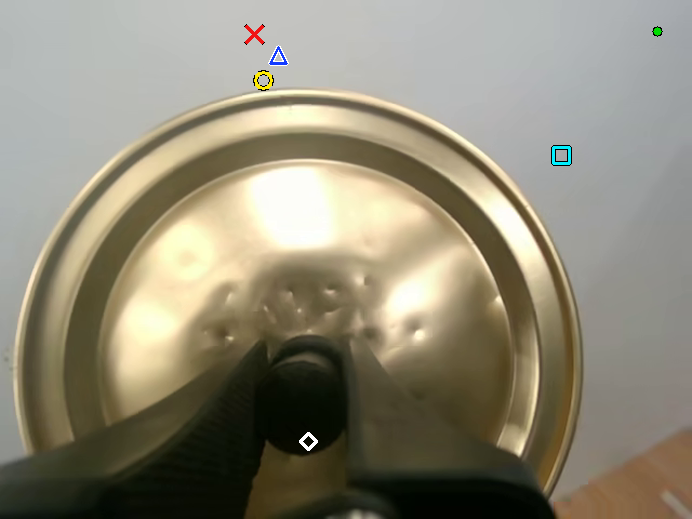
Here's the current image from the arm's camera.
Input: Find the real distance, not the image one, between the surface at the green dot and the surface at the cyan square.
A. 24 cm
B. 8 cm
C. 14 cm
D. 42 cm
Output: C
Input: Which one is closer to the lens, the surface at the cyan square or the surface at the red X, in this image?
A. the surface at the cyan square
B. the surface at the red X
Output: B
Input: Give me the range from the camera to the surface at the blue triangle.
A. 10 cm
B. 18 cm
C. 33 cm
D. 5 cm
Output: C
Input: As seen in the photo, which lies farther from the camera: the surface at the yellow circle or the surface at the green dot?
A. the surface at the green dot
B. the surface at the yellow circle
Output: A
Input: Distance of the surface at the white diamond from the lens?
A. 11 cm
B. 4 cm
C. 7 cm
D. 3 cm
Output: A
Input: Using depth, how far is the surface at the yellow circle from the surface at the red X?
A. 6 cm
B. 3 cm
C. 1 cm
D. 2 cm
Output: B
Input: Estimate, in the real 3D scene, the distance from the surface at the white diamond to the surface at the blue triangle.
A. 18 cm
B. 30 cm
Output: B
